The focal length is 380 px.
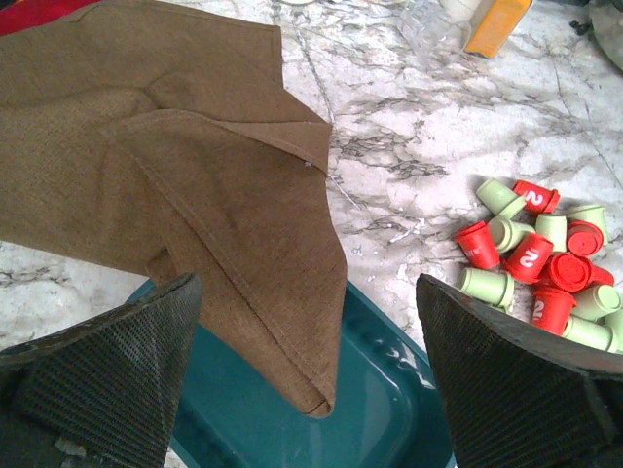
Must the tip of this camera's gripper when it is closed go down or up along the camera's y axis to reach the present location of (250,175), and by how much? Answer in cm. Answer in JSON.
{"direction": "up", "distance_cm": 7.0}

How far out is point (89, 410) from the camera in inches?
3.03

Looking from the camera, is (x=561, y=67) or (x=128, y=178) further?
(x=561, y=67)

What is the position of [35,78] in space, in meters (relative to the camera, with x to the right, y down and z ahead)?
(-0.236, -0.134, 0.323)

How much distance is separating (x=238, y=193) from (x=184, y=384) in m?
0.162

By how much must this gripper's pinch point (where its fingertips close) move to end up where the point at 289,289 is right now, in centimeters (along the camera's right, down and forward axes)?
(-1.0, 2.3, 14.0)

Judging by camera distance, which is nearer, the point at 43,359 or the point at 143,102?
the point at 43,359

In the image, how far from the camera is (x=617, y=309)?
34.9 centimetres

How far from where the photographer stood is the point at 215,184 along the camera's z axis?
0.301m

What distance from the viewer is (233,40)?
443 mm

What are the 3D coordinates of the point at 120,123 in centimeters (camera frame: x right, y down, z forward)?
(-14.1, -8.3, 27.9)

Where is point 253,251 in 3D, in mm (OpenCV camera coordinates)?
(-44, 12, 294)

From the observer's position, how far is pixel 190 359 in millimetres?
316

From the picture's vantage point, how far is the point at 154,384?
4.25 inches

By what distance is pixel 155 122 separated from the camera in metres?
0.299

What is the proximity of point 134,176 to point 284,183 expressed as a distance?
12.4 cm

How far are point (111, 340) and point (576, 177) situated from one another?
0.517m

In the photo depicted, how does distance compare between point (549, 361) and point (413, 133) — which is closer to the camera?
point (549, 361)

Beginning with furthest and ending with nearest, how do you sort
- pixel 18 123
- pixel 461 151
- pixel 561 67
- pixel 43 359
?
1. pixel 561 67
2. pixel 461 151
3. pixel 18 123
4. pixel 43 359

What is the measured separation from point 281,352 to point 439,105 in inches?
13.81

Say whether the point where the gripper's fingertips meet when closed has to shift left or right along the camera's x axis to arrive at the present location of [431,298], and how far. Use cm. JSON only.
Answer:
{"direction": "right", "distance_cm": 4.8}

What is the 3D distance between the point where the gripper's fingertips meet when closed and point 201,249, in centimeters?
13.4

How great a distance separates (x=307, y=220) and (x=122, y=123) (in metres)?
0.158

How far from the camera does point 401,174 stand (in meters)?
0.416

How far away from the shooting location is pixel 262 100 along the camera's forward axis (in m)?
0.388

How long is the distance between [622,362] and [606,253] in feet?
1.423

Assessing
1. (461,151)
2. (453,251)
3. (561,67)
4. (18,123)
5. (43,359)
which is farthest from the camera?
(561,67)
